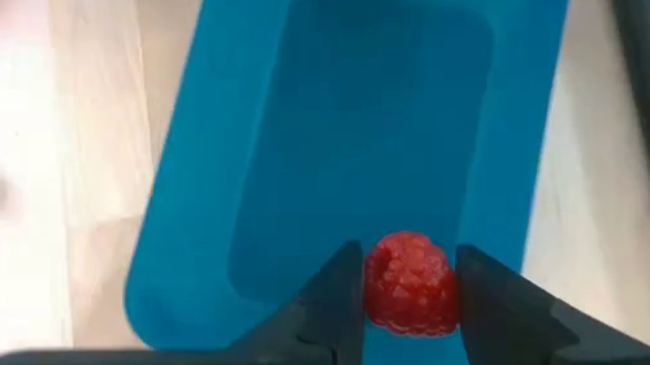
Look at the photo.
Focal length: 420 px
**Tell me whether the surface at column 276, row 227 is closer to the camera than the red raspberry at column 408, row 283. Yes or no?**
no

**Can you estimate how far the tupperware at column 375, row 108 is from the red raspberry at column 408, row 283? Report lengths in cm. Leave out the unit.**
13.7

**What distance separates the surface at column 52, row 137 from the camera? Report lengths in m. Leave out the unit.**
0.230

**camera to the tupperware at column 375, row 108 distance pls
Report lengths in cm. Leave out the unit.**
21.6

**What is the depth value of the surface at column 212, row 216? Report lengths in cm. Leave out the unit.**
19.4

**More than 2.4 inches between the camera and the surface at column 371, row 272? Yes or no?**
yes

